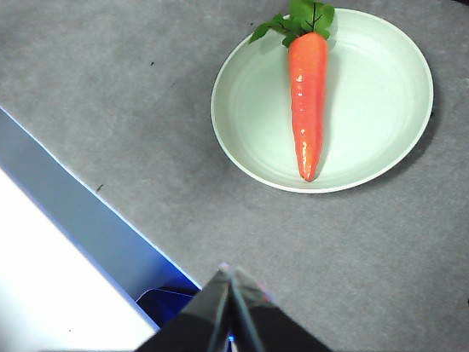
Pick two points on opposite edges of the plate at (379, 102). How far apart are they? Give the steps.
Physical size ~ 19.7 cm
Edge pixels: (218, 138), (429, 70)
Size in the image = sqrt((429 - 218)**2 + (138 - 70)**2) = 222 px
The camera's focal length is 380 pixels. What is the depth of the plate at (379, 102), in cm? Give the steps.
Distance from the camera = focal length * physical size / size in the image = 380 * 19.7 / 222 = 33.7 cm
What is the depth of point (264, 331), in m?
0.088
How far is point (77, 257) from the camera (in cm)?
41.2
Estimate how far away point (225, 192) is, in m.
0.371
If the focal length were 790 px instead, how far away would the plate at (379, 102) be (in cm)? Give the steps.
Distance from the camera = focal length * physical size / size in the image = 790 * 19.7 / 222 = 70.1 cm
